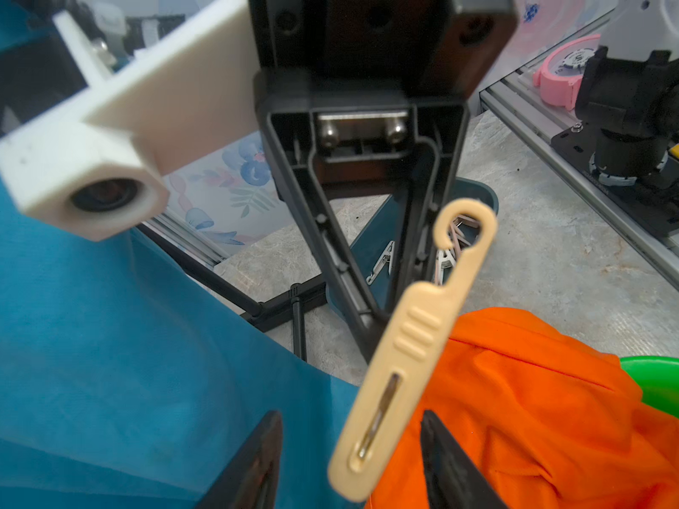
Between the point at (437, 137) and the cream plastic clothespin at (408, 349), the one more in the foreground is the cream plastic clothespin at (408, 349).
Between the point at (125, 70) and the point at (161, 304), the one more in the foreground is the point at (125, 70).
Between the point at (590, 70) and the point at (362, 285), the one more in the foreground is the point at (362, 285).
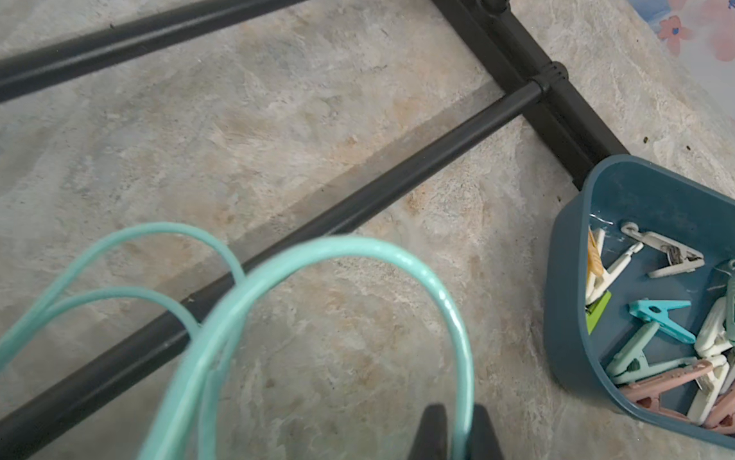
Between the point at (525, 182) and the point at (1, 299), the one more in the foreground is the point at (1, 299).
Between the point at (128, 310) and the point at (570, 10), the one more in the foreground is the point at (128, 310).
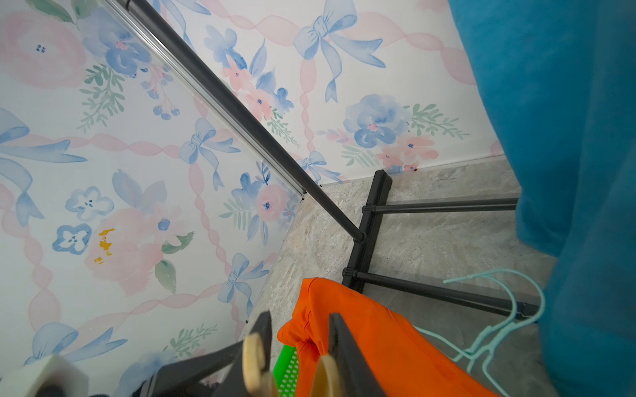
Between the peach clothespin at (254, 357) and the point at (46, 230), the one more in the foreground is the peach clothespin at (254, 357).
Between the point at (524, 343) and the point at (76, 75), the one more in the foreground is the point at (524, 343).
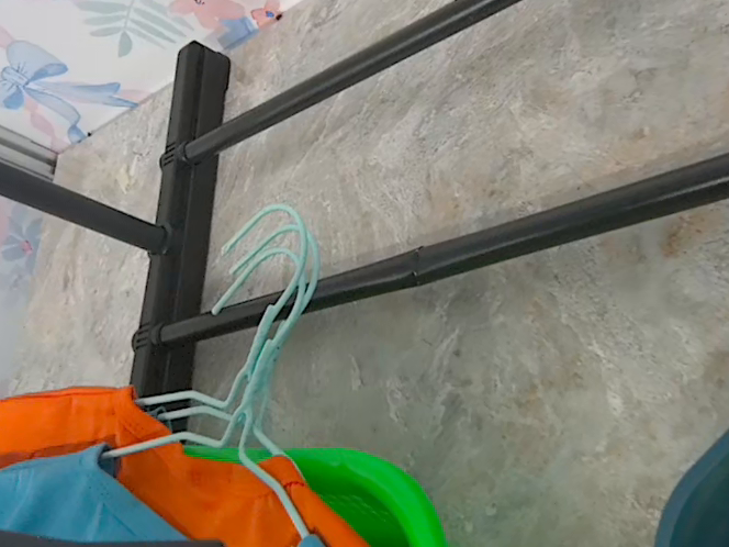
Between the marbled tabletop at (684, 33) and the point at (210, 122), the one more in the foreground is the marbled tabletop at (684, 33).
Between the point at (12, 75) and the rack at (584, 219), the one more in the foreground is the rack at (584, 219).
